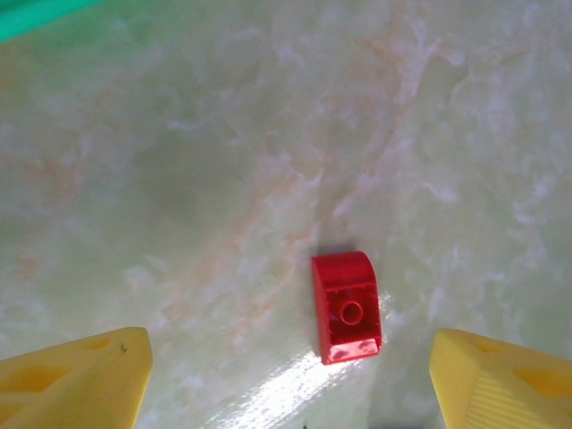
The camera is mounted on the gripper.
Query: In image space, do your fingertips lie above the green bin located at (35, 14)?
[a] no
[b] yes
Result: a
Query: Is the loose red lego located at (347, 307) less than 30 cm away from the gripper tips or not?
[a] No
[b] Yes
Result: b
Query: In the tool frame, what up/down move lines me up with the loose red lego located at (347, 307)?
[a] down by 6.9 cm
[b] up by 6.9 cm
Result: a
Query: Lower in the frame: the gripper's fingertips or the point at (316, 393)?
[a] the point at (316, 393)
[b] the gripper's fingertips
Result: a
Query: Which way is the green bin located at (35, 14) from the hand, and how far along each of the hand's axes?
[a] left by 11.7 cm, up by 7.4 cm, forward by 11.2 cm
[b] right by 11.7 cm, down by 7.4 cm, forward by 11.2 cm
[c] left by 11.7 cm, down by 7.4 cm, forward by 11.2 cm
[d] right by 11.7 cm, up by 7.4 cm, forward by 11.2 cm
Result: a
